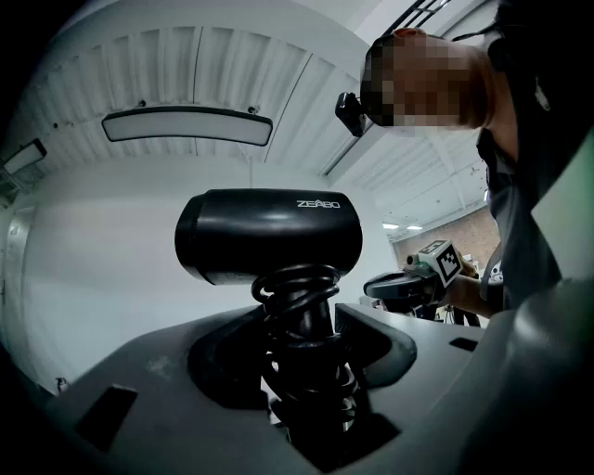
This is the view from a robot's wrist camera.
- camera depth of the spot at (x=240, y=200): 9.6 centimetres
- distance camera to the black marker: Can't see any black marker
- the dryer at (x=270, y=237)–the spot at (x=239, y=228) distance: 2.2 centimetres
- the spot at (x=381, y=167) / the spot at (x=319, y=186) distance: 84.1 centimetres
